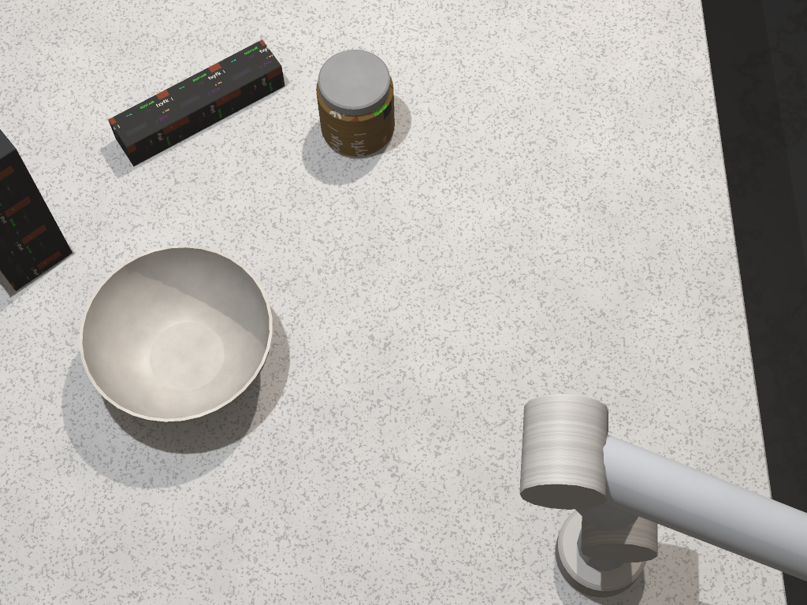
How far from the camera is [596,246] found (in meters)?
1.342

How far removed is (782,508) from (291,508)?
18.82 inches

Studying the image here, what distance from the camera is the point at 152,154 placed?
139.2cm

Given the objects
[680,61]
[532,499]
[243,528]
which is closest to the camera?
[532,499]

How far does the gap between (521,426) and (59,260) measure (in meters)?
0.515

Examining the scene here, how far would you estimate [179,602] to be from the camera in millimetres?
1189

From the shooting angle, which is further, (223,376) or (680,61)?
(680,61)

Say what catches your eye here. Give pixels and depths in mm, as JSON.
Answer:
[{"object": "jar", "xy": [355, 102], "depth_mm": 1310}, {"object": "box", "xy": [197, 102], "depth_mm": 1378}]

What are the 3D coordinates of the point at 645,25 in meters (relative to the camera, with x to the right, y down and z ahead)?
(0.279, -0.319, 1.463)

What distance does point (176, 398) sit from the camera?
1269 millimetres

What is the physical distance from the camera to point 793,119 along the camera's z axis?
2.228 m

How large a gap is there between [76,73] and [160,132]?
15.5 cm

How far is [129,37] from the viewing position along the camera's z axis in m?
1.465

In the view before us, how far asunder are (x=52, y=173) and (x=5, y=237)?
0.161 meters

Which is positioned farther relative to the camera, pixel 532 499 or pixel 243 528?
pixel 243 528

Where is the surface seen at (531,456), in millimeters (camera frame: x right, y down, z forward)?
(93, 112, 925)

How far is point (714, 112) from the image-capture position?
1411 mm

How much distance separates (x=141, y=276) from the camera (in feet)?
4.215
